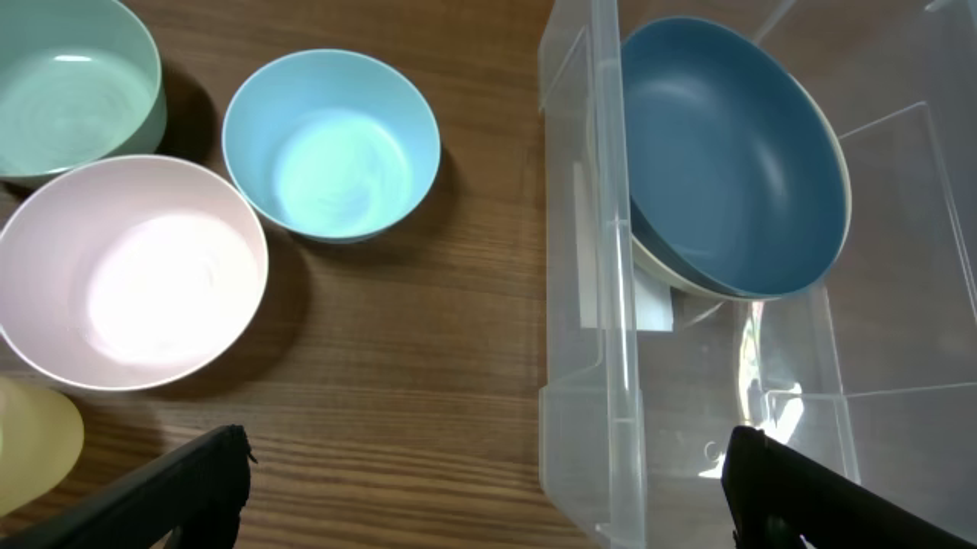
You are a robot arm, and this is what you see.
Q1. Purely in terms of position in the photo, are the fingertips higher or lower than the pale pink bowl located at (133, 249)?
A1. lower

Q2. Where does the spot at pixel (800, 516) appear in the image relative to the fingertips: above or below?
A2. below

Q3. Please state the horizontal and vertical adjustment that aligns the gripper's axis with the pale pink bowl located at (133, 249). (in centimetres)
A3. left 20.3 cm and down 3.7 cm

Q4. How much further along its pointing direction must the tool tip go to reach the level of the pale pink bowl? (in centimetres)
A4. 18.6 cm

